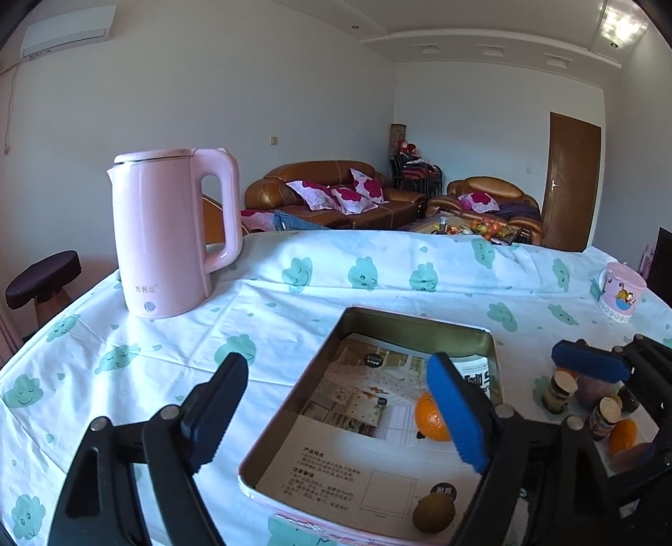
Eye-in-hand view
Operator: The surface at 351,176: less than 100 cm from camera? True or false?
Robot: False.
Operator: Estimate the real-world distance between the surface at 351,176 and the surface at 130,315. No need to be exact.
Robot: Around 304 cm.
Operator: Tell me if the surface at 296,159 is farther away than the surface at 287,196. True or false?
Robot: True.
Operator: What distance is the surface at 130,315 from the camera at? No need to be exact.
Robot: Around 30 cm.
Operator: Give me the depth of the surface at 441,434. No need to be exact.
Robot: Around 16 cm.
